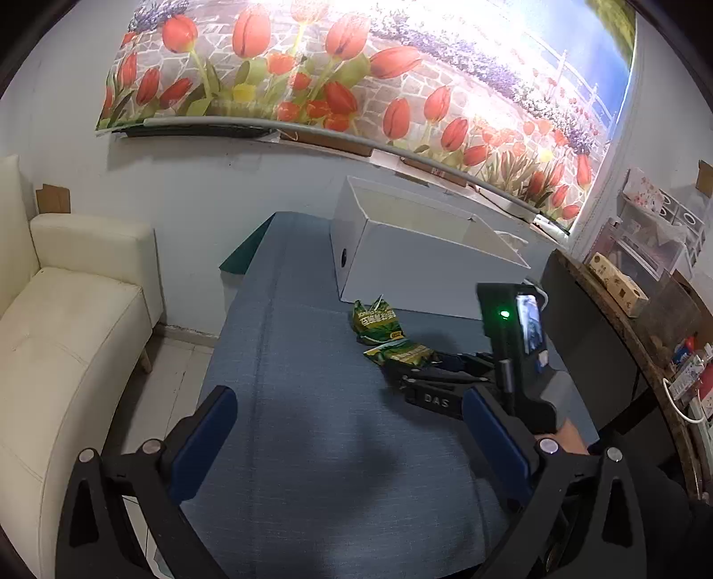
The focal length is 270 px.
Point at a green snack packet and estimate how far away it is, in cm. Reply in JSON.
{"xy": [404, 350], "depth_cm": 30.4}
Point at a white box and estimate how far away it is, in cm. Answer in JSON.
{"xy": [417, 250], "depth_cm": 32.5}
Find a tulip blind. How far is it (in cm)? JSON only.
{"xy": [407, 75], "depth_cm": 41.5}
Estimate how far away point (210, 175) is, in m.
0.548
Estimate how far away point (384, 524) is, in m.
0.169
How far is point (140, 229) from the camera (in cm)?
55.9
